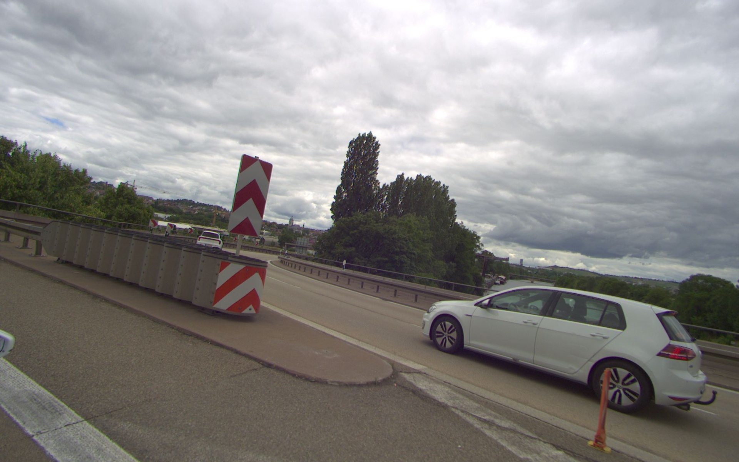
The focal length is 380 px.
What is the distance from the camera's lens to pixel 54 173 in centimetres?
2517

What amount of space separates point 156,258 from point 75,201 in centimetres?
2322

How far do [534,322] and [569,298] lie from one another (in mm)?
607

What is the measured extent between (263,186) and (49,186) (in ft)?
83.1

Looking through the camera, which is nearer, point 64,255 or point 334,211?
point 64,255

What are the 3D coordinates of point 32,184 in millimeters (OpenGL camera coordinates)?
(-20399, 3296, -22916)

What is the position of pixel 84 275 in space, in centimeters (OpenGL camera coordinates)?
(-577, -65, -766)

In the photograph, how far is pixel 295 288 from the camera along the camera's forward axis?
46.5 ft

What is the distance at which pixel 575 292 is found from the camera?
579 centimetres

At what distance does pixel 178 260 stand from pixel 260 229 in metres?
1.44

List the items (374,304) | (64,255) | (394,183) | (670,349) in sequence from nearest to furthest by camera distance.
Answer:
1. (670,349)
2. (64,255)
3. (374,304)
4. (394,183)

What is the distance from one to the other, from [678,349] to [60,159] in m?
32.8

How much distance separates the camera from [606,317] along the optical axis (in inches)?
235

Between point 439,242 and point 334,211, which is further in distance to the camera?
point 439,242

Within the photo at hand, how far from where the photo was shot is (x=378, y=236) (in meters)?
38.3

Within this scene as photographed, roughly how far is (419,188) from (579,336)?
6555 cm

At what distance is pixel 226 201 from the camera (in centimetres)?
593

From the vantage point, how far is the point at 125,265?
7.03m

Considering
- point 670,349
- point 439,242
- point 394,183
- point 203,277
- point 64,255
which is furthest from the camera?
point 439,242

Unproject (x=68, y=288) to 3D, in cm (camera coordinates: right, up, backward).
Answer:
(-526, -79, -660)

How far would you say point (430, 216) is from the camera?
225 feet

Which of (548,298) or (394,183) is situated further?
(394,183)

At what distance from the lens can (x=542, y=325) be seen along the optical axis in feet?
18.5
